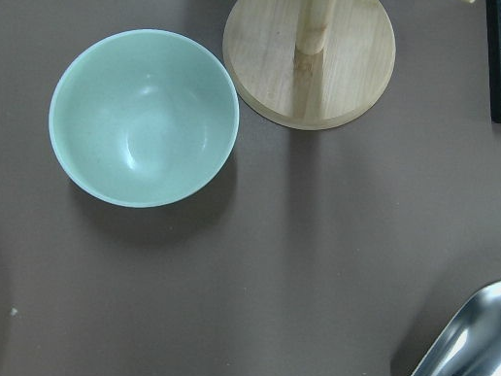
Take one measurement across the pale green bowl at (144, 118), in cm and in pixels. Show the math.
Actual size ≈ 13.4 cm
Edges: (49, 118), (239, 118)
Apparent size = 239 - 49 = 190 px
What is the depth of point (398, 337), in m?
0.35
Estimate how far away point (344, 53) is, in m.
0.38
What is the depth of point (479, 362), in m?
0.33
